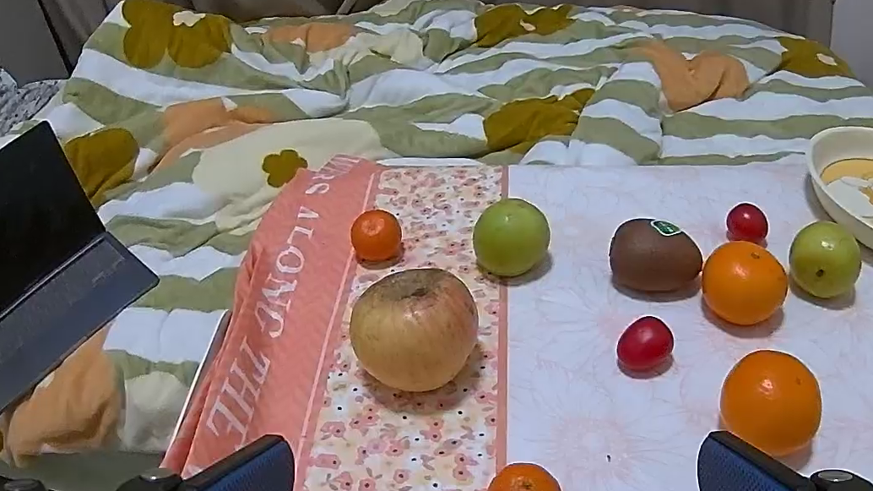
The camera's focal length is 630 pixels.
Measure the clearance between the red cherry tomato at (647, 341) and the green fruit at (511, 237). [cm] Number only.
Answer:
8
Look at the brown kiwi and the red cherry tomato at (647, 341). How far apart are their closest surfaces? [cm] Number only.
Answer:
4
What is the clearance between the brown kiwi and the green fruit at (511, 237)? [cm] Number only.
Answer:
4
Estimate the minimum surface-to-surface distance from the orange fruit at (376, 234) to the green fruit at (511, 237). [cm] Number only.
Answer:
6
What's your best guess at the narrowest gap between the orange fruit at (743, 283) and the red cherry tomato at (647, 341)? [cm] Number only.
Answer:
4
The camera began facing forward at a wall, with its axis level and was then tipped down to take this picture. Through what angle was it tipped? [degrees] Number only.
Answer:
38
